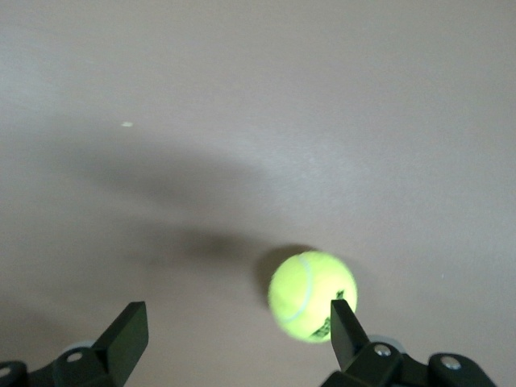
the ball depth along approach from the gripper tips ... 0.05 metres
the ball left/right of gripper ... Right
